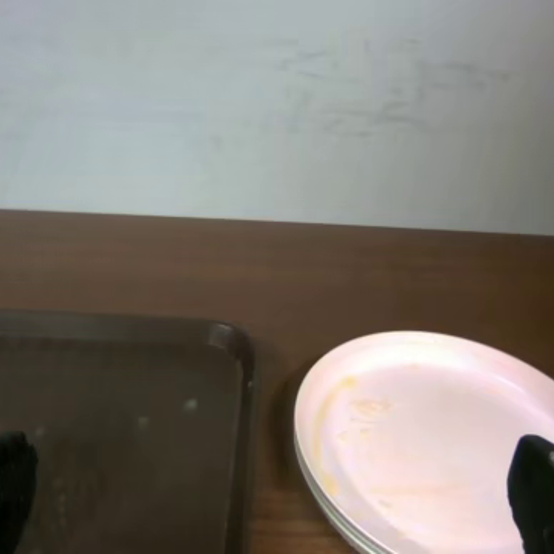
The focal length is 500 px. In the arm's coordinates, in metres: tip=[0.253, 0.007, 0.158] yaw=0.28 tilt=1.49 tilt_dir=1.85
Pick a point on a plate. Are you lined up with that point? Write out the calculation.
Plate: pixel (419, 405)
Where the gripper would land if lowered vertically: below the picture
Offset right in the picture ~ 0.104 m
Offset up in the picture ~ 0.189 m
Picture right, in the arm's axes = (cos(yaw), sin(yaw)) = (cos(0.28), sin(0.28)) = (0.961, 0.276)
Picture up, in the arm's axes = (-sin(yaw), cos(yaw)) = (-0.276, 0.961)
Move = offset right * picture right + offset up * picture up = 0.104 * (0.961, 0.276) + 0.189 * (-0.276, 0.961) = (0.048, 0.210) m
Target = tip + move = (0.253, 0.007) + (0.048, 0.210) = (0.301, 0.217) m
Distance to move = sqrt(0.048**2 + 0.210**2) = 0.215 m
Lined up (within 0.02 m)? 0.215 >= 0.02, so no
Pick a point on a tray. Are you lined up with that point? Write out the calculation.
Tray: pixel (125, 390)
Where the gripper would land if lowered vertically: below the picture
Offset right in the picture ~ -0.097 m
Offset up in the picture ~ 0.198 m
Picture right, in the arm's axes = (cos(yaw), sin(yaw)) = (cos(0.28), sin(0.28)) = (0.961, 0.276)
Picture up, in the arm's axes = (-sin(yaw), cos(yaw)) = (-0.276, 0.961)
Move = offset right * picture right + offset up * picture up = -0.097 * (0.961, 0.276) + 0.198 * (-0.276, 0.961) = (-0.148, 0.164) m
Target = tip + move = (0.253, 0.007) + (-0.148, 0.164) = (0.105, 0.171) m
Distance to move = sqrt((-0.148)**2 + 0.164**2) = 0.221 m
Lined up (within 0.02 m)? 0.221 >= 0.02, so no
